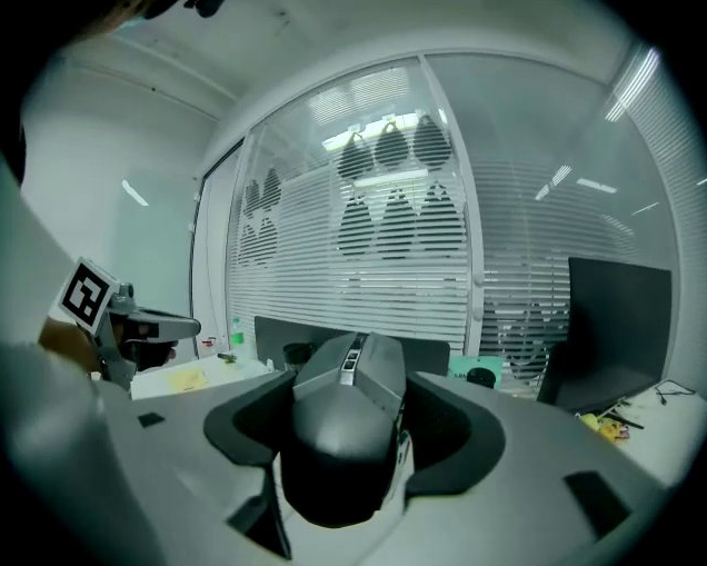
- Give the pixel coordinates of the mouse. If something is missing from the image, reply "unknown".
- x=347, y=433
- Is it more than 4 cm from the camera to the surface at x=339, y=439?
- Yes.
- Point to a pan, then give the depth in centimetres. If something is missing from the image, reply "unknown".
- unknown
